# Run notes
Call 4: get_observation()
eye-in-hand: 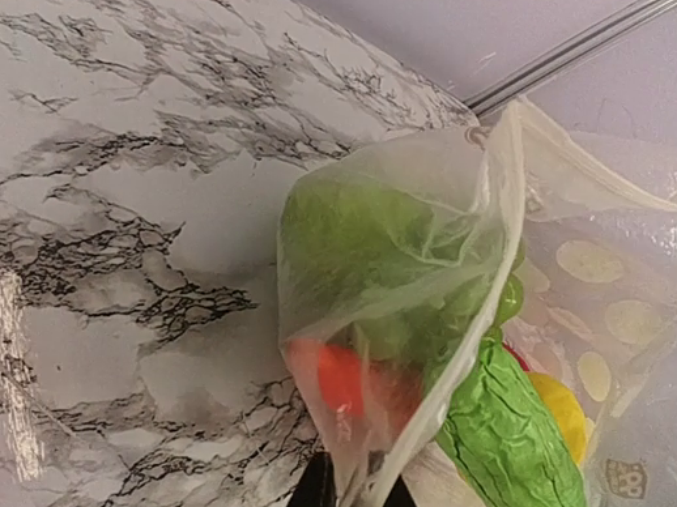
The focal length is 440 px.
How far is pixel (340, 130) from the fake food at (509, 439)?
293 millimeters
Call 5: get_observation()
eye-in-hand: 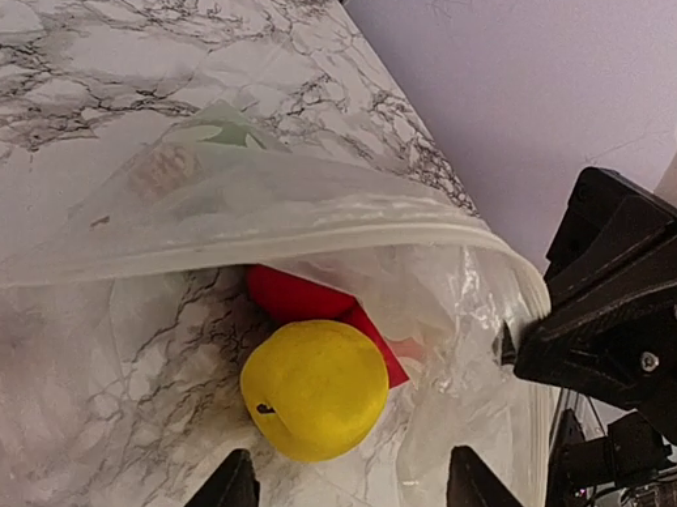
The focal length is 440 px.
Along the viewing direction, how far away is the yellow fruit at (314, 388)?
209 millimeters
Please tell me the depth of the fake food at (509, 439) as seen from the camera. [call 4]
137 millimeters
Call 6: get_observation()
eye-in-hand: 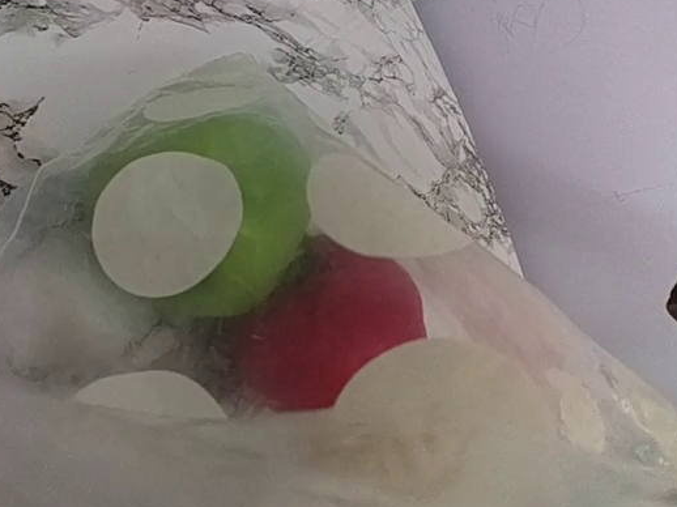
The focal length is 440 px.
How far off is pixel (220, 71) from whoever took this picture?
225 millimeters
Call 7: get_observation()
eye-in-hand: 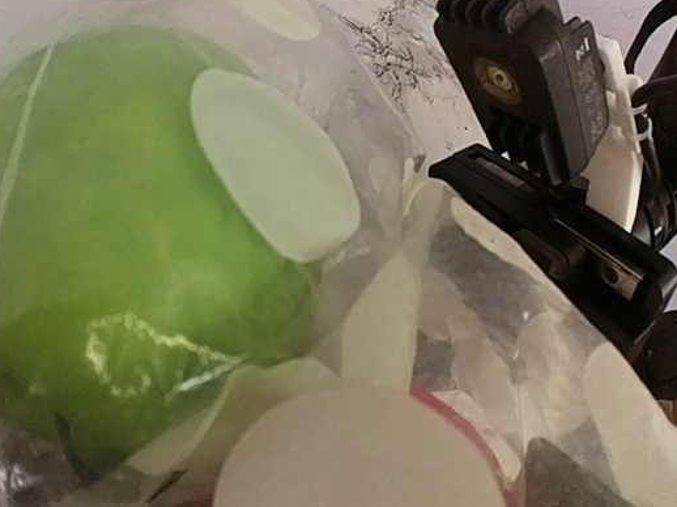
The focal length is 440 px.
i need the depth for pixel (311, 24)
204 millimeters
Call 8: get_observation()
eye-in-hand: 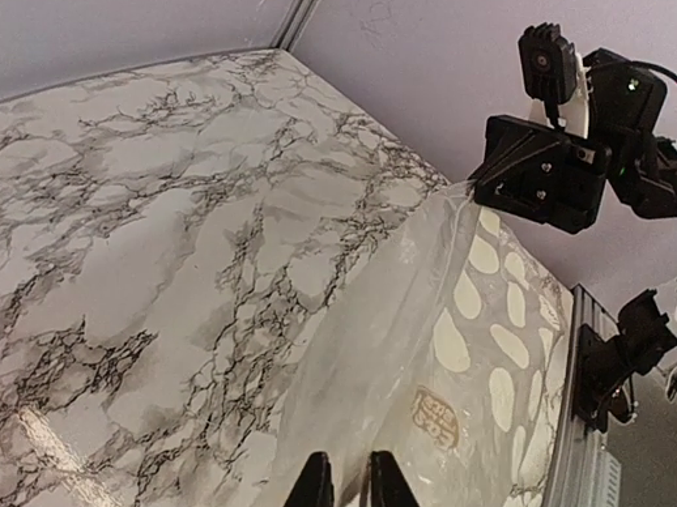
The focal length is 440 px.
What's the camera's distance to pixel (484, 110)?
684 millimeters
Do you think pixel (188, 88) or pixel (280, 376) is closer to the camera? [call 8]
pixel (280, 376)
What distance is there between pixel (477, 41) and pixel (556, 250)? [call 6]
353 millimeters
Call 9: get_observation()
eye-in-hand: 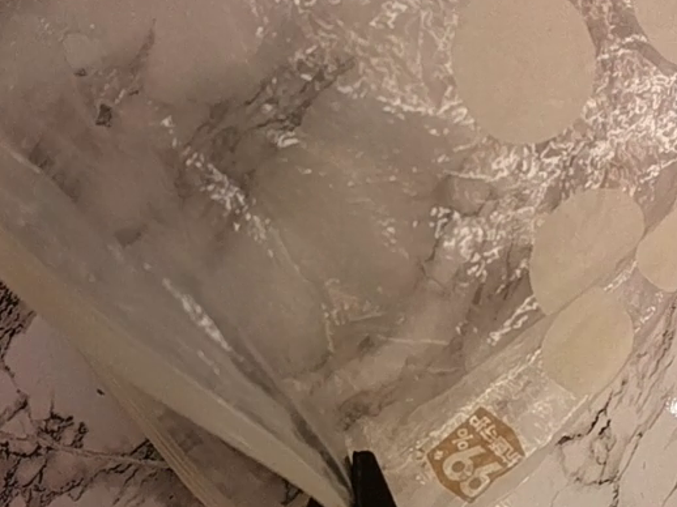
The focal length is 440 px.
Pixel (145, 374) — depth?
96 millimeters
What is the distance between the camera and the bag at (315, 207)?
111 millimeters
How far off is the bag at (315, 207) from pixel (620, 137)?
122 millimeters
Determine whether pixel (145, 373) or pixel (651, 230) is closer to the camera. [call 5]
pixel (651, 230)
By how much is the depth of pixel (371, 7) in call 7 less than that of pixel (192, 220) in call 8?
143 millimeters
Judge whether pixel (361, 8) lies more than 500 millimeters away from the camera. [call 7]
no
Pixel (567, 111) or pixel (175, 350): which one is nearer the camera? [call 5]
pixel (175, 350)
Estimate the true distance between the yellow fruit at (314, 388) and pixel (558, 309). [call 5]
138 millimeters
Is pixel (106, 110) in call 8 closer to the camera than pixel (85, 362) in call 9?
no
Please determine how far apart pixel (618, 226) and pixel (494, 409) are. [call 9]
81 millimeters
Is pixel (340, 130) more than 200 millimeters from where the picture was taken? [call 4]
yes
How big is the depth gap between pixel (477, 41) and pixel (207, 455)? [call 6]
477 millimeters
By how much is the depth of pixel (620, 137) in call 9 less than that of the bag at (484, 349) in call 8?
343 millimeters
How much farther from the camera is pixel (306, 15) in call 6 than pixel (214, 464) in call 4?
147 millimeters
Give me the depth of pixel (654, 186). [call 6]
523 millimeters
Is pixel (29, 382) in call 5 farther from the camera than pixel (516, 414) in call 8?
no
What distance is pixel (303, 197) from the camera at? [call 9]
111 millimeters
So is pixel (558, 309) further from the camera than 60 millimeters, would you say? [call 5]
yes
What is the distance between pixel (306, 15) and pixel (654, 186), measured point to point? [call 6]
534 millimeters
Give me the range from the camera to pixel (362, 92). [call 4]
432 millimeters
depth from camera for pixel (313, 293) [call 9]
110 millimeters
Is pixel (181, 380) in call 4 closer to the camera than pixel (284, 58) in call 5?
yes
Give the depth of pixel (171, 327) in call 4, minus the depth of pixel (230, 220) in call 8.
-233 millimeters
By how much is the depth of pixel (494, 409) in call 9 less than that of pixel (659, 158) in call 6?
391 millimeters
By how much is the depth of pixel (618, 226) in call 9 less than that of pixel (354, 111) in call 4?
262 millimeters
